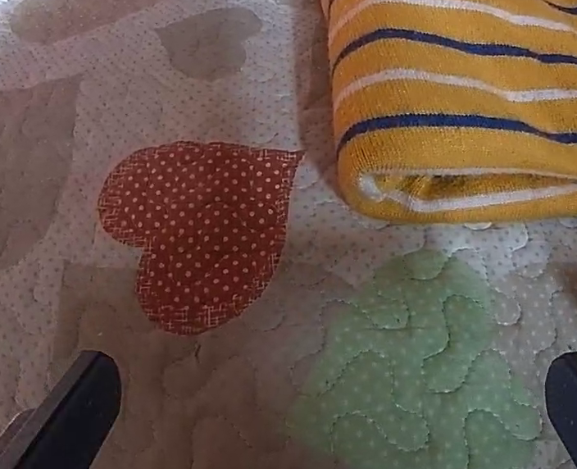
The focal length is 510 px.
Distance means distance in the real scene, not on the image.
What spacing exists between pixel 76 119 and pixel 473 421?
9.13 inches

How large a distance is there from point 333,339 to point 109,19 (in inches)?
9.95

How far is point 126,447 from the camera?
15.7 cm

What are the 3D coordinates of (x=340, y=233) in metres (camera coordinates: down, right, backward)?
(0.000, 0.021, -0.205)

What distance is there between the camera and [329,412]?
0.163 meters

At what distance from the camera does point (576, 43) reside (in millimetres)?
201

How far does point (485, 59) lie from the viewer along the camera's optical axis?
0.648ft

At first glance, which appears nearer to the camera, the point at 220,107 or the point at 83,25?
the point at 220,107

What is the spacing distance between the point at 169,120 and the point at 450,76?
13.5 cm

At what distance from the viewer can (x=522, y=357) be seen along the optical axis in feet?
0.565

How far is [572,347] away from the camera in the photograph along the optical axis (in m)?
0.173

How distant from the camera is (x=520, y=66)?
7.69 inches

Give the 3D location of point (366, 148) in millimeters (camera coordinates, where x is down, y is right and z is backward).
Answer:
(-29, 27, -169)

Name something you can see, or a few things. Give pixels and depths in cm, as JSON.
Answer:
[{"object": "heart-patterned quilt", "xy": [192, 396], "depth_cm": 16.8}]

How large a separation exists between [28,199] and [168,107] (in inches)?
3.33

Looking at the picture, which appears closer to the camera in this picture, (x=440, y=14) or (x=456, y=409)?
(x=456, y=409)

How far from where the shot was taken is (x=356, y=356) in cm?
17.5

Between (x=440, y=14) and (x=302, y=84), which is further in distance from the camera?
(x=302, y=84)
